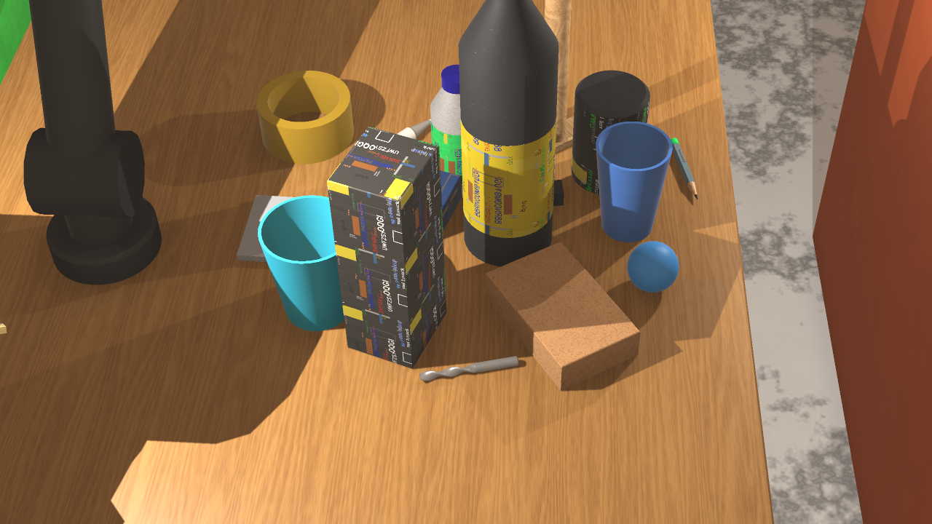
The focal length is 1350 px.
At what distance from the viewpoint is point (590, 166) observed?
1362mm

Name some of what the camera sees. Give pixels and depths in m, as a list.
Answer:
- box (562,315): 1.227 m

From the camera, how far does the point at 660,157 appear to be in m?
1.308

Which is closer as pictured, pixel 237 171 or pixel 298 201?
pixel 298 201

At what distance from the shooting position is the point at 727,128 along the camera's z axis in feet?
7.974

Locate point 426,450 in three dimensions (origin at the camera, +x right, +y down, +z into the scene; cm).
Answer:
(-3.4, 16.2, 116.6)

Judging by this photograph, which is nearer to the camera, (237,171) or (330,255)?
(330,255)

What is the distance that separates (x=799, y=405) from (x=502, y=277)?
2.880 feet

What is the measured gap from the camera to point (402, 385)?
1.217 m

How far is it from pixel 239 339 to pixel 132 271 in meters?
0.139

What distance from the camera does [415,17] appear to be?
161.4 cm

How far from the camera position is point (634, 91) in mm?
1331

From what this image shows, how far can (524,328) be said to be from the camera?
1.230m

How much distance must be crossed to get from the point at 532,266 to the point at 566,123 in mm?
241

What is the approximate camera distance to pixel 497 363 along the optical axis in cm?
122.2

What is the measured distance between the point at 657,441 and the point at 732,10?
1.692 metres

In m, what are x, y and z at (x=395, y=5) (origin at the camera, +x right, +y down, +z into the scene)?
(-0.086, -0.310, 1.632)
